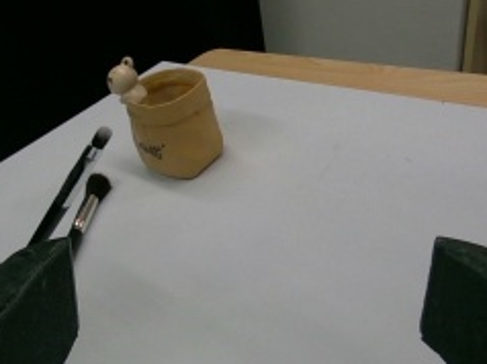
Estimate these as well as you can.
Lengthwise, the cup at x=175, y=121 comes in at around 10.5 centimeters.
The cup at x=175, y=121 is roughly 7.4 centimeters across.
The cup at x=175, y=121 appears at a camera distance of 36.9 centimeters.
